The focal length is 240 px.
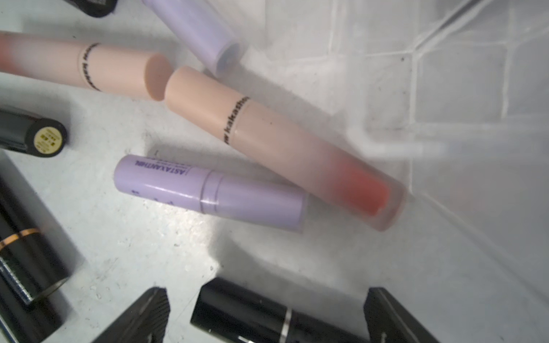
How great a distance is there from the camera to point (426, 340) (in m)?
0.071

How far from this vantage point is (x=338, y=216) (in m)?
0.102

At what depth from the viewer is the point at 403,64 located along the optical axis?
0.088 meters

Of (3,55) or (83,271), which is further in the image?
(83,271)

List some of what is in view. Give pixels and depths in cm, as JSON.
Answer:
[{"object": "black silver-banded lipstick", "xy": [248, 321], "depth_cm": 10.4}]

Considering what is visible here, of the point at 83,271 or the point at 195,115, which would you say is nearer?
the point at 195,115

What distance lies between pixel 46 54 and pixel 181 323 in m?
0.133

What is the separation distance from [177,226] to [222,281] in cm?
3.3

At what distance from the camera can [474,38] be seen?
8.2 cm

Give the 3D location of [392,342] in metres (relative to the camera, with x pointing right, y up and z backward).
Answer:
(0.038, -0.051, -0.082)

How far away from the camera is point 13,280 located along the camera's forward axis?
12.1 cm

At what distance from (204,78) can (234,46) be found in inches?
0.64

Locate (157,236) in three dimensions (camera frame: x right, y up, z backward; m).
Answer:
(-0.059, -0.030, -0.121)

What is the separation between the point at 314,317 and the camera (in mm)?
111

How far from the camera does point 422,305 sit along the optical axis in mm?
101

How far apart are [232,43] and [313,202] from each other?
0.066m

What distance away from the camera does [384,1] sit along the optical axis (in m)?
0.085

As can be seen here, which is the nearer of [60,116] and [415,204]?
[415,204]
